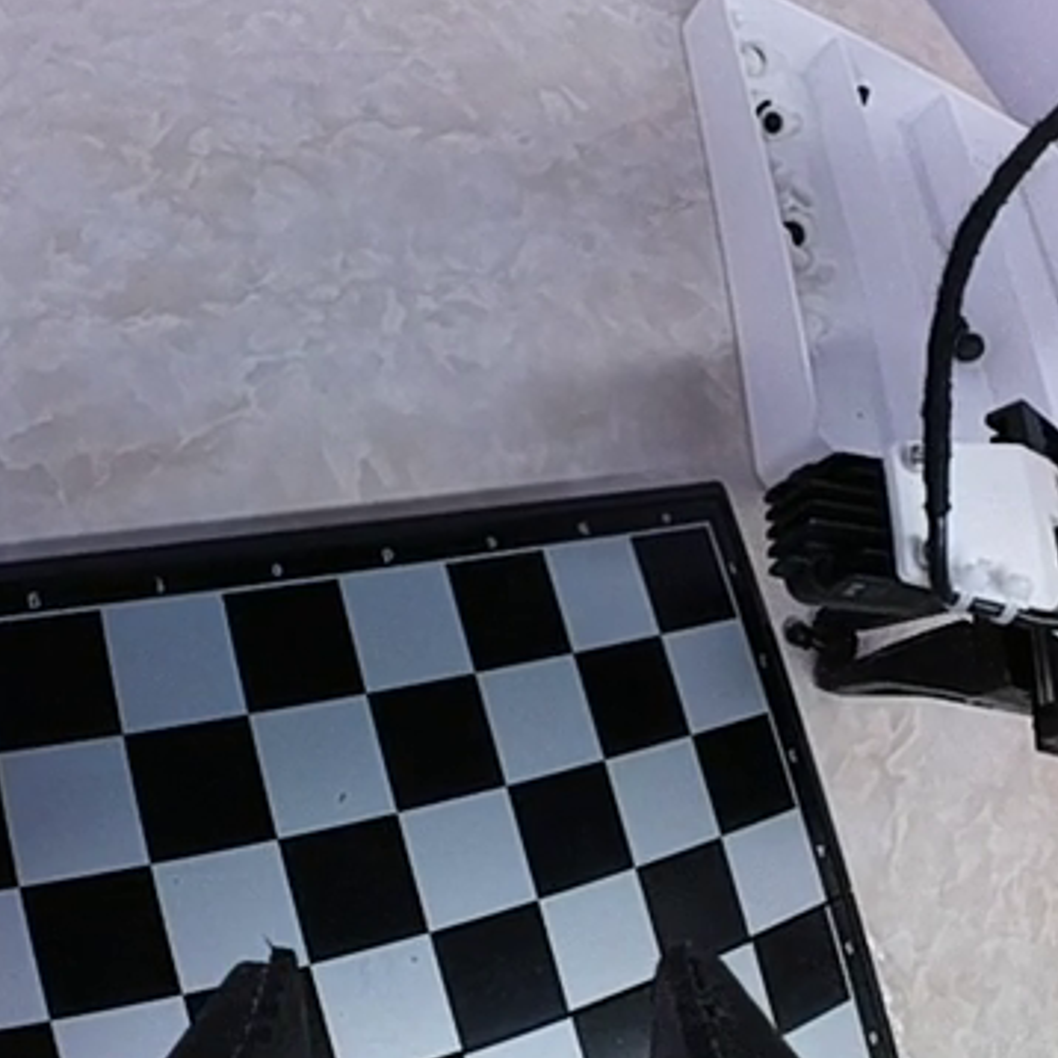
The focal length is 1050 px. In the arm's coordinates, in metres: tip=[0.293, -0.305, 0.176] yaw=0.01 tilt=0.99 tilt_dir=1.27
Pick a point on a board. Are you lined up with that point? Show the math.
Board: at (477, 758)
Spot straight below the gripper: (195, 979)
Offset right in the image ~ 0.069 m
Offset up in the image ~ 0.059 m
Image right, in the arm's axes = (cos(yaw), sin(yaw)) = (cos(0.01), sin(0.01)) = (1.000, 0.010)
Image up, in the arm's axes = (-sin(yaw), cos(yaw)) = (-0.010, 1.000)
Move = offset right * image right + offset up * image up = 0.069 * (1.000, 0.010) + 0.059 * (-0.010, 1.000) = (0.068, 0.060) m
Goal = tip + move = (0.293, -0.305) + (0.068, 0.060) = (0.361, -0.245) m
Distance to move = sqrt(0.068**2 + 0.060**2) = 0.091 m
Lined up (within 0.02 m)? 0.091 >= 0.02, so no
